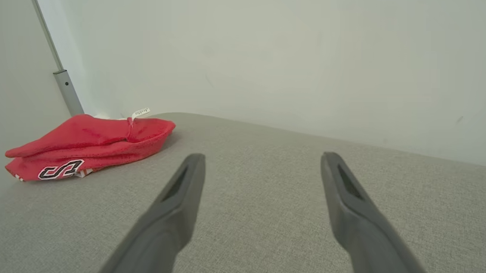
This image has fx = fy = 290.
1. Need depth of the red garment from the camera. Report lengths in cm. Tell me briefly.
42.7 centimetres from the camera.
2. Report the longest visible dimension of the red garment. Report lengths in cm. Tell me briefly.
I'd put the red garment at 25.0 centimetres.
